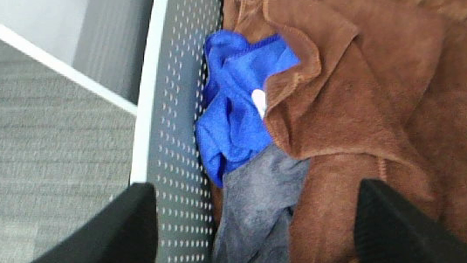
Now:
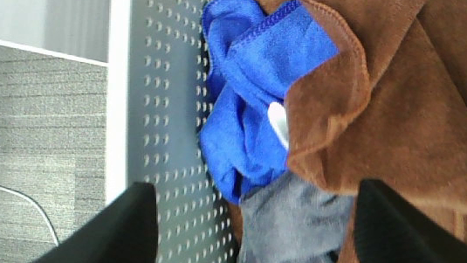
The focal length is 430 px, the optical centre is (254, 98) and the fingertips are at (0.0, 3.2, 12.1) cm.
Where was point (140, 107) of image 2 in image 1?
[160, 95]
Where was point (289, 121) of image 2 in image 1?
[267, 90]
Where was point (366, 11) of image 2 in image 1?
[320, 35]
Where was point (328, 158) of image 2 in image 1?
[293, 130]
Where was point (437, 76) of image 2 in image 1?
[366, 76]
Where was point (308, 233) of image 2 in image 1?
[275, 191]
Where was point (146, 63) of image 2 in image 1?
[167, 68]
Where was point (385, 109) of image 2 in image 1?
[332, 98]
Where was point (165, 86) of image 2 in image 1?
[176, 90]
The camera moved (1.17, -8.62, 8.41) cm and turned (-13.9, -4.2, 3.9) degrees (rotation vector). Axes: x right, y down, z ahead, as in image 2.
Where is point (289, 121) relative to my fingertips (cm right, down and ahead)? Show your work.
Same point in image 1: (267, 90)
Lens distortion: small
Corrected for the turn = (267, 90) rotated by (13.9, 4.2, -3.9) degrees = (296, -19)
Disparity in y = -19 - 121 = -140 px
Pixels from centre = -19 - 98 = -117 px
Depth = (focal length * move down - pixels from centre * move ahead) / disparity = (430 * (-8.62) - (-117) * 8.41) / (-140) = (-3706.6 - (-983.97)) / (-140) = -2722.63 / (-140) = 19.4 cm
Right of the camera = (x - centre x) * depth / focal length = (289 - 254) * 19.4 / 430 = 1.6 cm
Down from the camera = (y - centre y) * depth / focal length = (121 - 98) * 19.4 / 430 = 1.0 cm
From the fingertips = (right, down, depth) - fingertips = (1.6, 1.0, 19.4) - (0.0, 3.2, 12.1) = (1.6, -2.2, 7.3) cm
If I closed now, would that point be between the fingertips? no
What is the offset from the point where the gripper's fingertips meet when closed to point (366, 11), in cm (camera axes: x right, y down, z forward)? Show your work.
Same point in image 1: (320, 35)
Lens distortion: small
Corrected for the turn = (320, 35) rotated by (13.9, 4.2, -3.9) degrees = (350, -86)
Disparity in y = -86 - 11 = -97 px
Pixels from centre = -86 - 98 = -184 px
Depth = (focal length * move down - pixels from centre * move ahead) / disparity = (430 * (-8.62) - (-184) * 8.41) / (-97) = (-3706.6 - (-1547.44)) / (-97) = -2159.16 / (-97) = 22.3 cm
Right of the camera = (x - centre x) * depth / focal length = (366 - 254) * 22.3 / 430 = 5.8 cm
Down from the camera = (y - centre y) * depth / focal length = (11 - 98) * 22.3 / 430 = -4.5 cm
From the fingertips = (right, down, depth) - fingertips = (5.8, -4.5, 22.3) - (0.0, 3.2, 12.1) = (5.8, -7.7, 10.2) cm
If I closed now, would that point be between the fingertips? no
